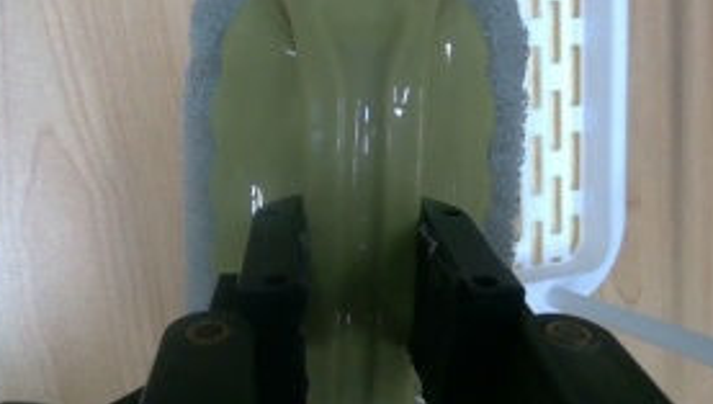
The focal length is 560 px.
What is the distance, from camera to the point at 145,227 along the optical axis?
0.178m

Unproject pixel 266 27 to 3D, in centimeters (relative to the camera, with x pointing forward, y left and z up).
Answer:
(9.6, 1.6, 3.0)

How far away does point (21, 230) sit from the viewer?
164 millimetres

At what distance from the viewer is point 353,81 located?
9.3 centimetres

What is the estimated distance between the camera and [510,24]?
123mm

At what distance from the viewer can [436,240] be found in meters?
0.091

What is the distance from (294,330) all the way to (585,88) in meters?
0.184

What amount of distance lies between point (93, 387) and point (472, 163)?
0.145 m

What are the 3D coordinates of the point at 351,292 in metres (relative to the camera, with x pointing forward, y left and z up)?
(0.094, 0.001, -0.015)

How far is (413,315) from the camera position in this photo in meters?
0.096

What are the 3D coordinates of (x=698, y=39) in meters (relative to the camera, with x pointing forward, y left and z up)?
(0.252, -0.143, 0.068)

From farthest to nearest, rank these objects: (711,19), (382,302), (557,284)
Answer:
(711,19), (557,284), (382,302)

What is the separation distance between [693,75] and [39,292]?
270mm

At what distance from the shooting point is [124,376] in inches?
7.09

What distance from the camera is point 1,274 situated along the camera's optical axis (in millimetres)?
163

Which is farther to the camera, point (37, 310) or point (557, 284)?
point (557, 284)

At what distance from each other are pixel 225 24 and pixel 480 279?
0.068 meters

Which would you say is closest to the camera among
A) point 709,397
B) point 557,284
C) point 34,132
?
point 34,132

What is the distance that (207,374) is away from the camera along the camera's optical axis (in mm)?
62

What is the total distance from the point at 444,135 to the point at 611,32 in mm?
146

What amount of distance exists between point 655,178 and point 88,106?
22.6 centimetres

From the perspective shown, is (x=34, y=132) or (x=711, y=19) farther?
(x=711, y=19)

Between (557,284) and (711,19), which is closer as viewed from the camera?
(557,284)
